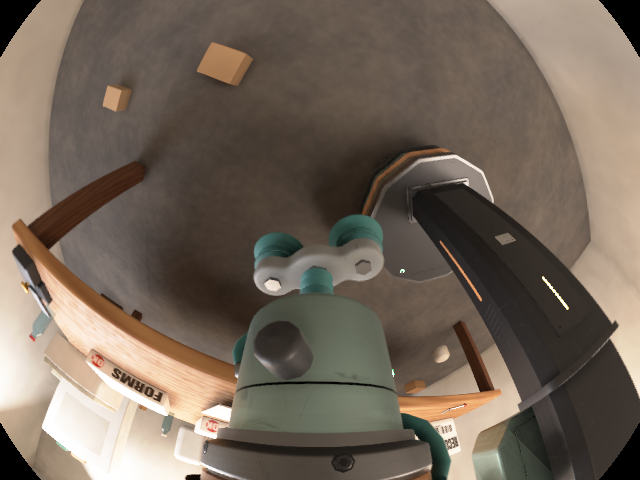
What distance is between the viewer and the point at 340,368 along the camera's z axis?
4.7 cm

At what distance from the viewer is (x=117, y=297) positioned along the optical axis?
140.4 centimetres

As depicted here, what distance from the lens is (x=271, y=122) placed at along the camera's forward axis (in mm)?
782

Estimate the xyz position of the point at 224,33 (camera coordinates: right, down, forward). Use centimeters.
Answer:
(-38.1, -82.5, 55.2)

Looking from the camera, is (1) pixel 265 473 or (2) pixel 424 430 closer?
(1) pixel 265 473

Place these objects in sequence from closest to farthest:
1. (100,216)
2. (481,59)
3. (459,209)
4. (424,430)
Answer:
(424,430) → (459,209) → (481,59) → (100,216)

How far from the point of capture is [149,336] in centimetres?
36.8

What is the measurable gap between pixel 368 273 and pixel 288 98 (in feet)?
2.79

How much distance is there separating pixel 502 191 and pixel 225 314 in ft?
6.31

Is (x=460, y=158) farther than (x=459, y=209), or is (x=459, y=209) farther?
(x=460, y=158)

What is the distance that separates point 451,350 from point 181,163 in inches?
105.94

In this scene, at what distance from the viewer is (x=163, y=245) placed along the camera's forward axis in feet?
3.59

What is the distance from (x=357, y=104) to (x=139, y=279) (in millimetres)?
1781

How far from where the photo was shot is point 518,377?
7.92 inches

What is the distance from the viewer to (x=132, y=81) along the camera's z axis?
589mm

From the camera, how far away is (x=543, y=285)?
24.3cm

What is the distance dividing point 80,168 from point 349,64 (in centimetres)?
168.0

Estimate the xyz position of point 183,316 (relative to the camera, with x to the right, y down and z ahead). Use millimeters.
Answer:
(-1082, 606, 1457)

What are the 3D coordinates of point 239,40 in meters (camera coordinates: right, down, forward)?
(-0.316, -0.783, 0.579)

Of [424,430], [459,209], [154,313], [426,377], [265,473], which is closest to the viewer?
[265,473]

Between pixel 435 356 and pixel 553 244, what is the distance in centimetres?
149.7

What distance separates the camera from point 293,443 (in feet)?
0.10

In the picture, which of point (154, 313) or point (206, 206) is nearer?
point (206, 206)
